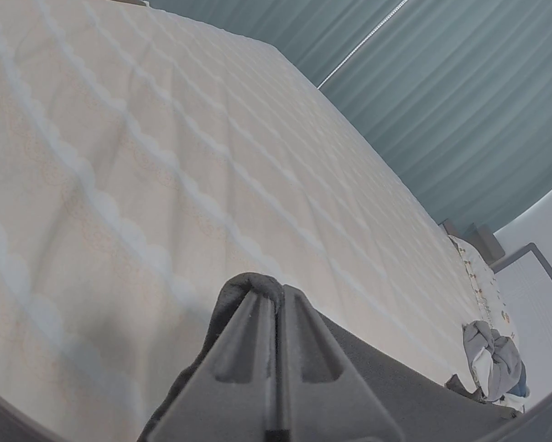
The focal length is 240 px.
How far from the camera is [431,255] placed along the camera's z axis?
692 mm

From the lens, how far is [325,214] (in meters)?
0.360

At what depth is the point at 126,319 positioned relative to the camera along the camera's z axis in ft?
0.422

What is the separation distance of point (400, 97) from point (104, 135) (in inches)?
58.58

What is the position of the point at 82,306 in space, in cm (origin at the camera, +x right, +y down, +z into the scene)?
(-11.0, 5.5, 11.4)

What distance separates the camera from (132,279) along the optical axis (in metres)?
0.142

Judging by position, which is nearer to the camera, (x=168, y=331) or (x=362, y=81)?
(x=168, y=331)

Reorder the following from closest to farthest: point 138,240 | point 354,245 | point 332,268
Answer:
point 138,240
point 332,268
point 354,245

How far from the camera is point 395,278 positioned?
1.353ft

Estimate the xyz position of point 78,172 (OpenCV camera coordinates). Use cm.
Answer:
(-14.6, -2.9, 14.1)

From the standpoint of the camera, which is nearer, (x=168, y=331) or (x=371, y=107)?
(x=168, y=331)

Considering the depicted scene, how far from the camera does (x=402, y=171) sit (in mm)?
1429

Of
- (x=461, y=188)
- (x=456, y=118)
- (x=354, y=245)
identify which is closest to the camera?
(x=354, y=245)

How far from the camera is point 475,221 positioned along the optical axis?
1.484 m

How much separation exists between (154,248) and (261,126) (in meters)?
0.283

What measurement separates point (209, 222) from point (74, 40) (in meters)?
0.283

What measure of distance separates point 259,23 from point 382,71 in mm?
828

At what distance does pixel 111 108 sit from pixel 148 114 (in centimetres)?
4.1

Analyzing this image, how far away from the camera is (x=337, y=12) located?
3.254ft

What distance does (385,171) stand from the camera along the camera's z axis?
0.903m

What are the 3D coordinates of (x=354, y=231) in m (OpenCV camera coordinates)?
(0.135, 0.020, 0.401)

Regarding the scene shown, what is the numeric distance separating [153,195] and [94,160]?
56 millimetres

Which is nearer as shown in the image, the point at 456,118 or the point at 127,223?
the point at 127,223
